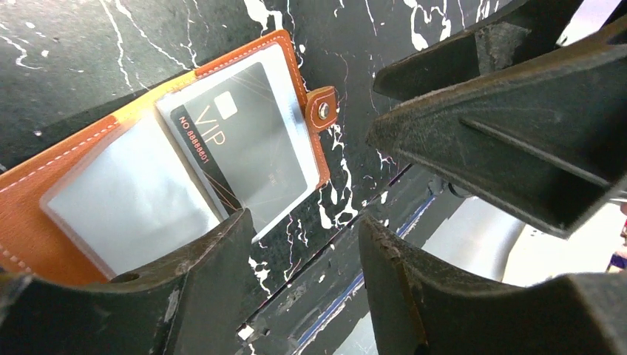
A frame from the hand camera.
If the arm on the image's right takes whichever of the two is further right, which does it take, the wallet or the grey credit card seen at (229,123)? The grey credit card
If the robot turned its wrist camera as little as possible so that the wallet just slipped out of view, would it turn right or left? Right
